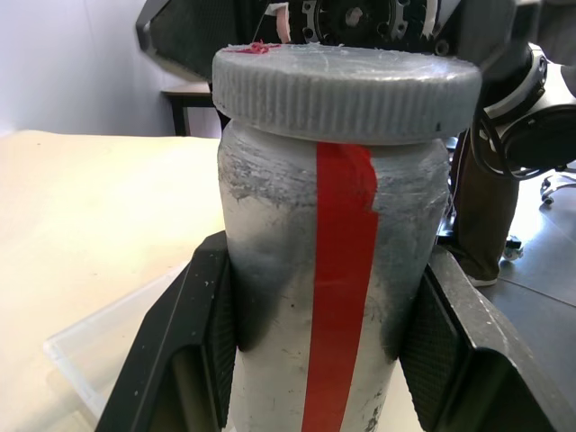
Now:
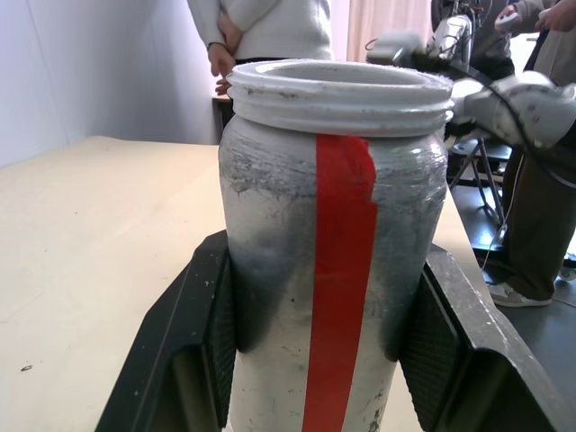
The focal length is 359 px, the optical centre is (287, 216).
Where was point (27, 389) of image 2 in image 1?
out of view
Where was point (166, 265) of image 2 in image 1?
[101, 260]
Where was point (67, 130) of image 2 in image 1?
out of view
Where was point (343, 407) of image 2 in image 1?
on the gripper
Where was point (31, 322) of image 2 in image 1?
out of view
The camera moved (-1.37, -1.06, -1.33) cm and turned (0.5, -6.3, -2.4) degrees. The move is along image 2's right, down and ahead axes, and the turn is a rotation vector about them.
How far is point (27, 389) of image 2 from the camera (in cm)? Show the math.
Same point in image 1: out of view, so can't triangulate
Depth by eye ≈ 21.0 cm
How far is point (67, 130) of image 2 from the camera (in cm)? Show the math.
Same point in image 1: out of view, so can't triangulate
Depth by eye ≈ 78.3 cm
